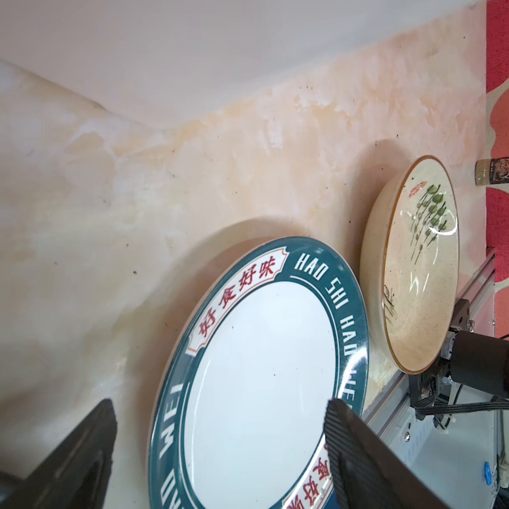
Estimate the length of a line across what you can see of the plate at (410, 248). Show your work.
Real size ≈ 16.3 cm
Opposite edges: (403, 370), (415, 161)
Apparent size = √((415 - 403)² + (370 - 161)²) = 209 px
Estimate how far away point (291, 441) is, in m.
0.19
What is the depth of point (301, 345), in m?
0.19
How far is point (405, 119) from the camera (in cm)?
28.3
